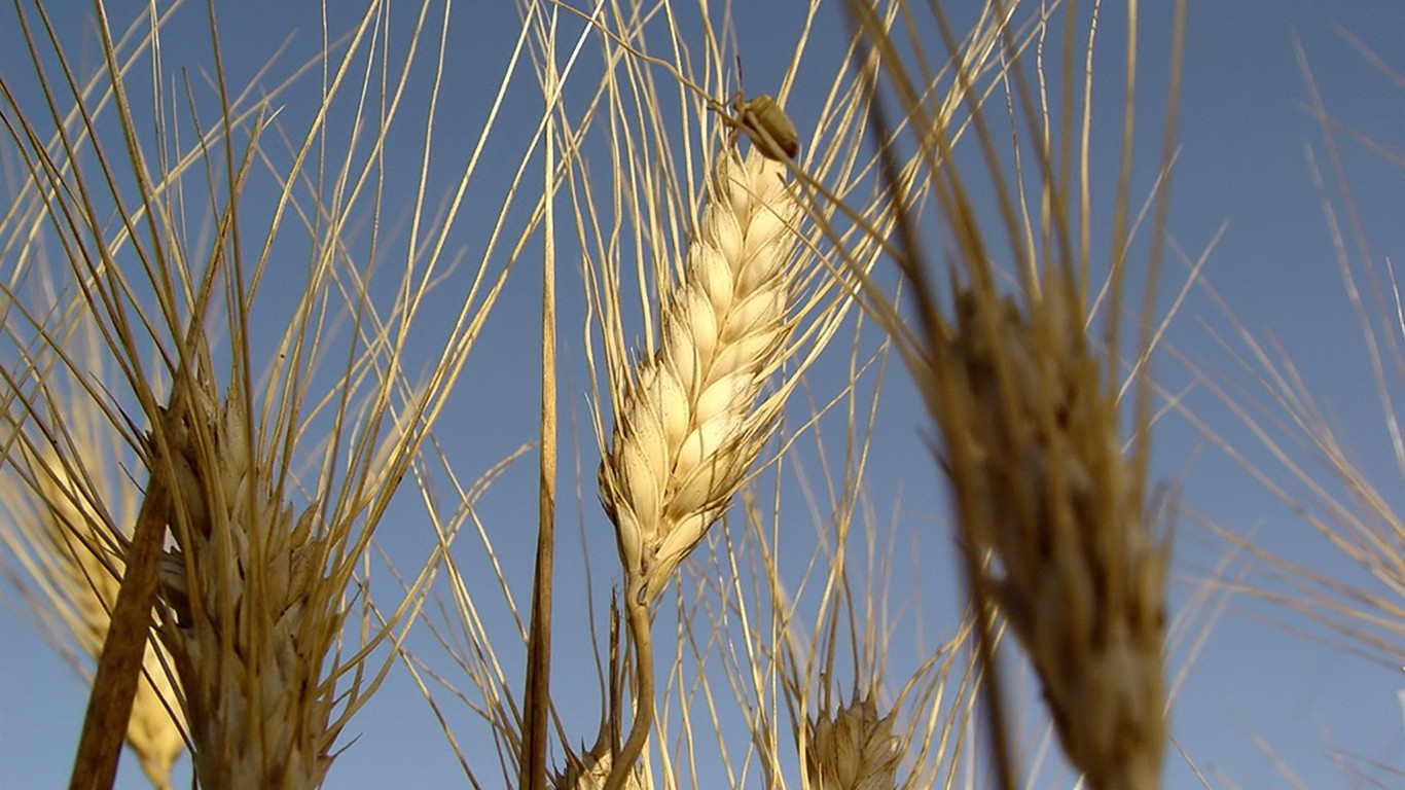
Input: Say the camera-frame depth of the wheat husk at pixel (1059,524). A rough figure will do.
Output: 218 mm
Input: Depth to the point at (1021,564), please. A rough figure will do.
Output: 220 mm
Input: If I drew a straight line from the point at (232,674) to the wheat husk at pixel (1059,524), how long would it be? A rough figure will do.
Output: 167 mm
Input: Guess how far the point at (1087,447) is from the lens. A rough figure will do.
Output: 224 mm
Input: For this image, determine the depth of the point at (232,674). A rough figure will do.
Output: 327 mm
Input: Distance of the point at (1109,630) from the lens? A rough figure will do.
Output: 218 mm
